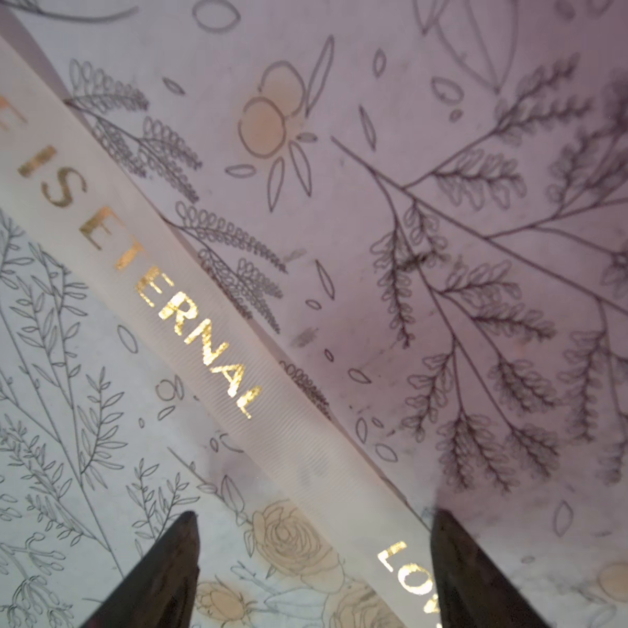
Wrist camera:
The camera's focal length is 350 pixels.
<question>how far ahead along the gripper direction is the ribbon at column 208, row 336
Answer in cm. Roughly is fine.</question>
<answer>2 cm</answer>
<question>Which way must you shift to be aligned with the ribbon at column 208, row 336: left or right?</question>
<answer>Left</answer>
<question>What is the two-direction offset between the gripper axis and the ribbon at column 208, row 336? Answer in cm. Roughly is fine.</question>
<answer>Left: 3 cm / up: 5 cm</answer>
